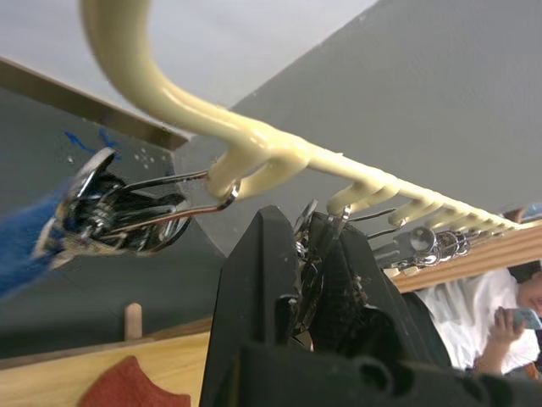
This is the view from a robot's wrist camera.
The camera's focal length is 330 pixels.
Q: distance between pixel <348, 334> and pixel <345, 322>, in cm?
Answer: roughly 0.2 cm
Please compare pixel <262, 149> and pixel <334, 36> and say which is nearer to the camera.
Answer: Pixel <262, 149> is the nearer one.
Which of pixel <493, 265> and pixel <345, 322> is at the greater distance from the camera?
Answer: My answer is pixel <493, 265>.
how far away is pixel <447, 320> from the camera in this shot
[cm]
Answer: Depth: 123.6 cm.
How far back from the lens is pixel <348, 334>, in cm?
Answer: 6.6 cm.
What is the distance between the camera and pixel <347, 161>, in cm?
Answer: I'd estimate 8.7 cm.
